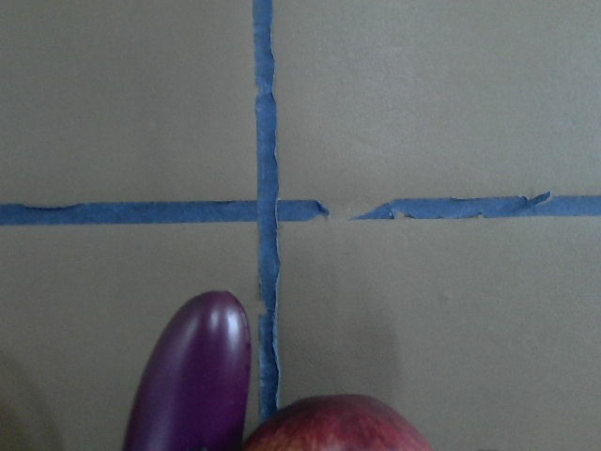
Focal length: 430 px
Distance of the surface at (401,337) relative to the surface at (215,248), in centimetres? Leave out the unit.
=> 9.3
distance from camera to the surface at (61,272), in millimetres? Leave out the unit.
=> 192
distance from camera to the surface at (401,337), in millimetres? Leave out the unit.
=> 195
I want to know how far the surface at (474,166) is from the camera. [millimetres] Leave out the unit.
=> 213
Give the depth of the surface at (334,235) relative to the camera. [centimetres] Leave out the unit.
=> 20.2
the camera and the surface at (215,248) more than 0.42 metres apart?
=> no
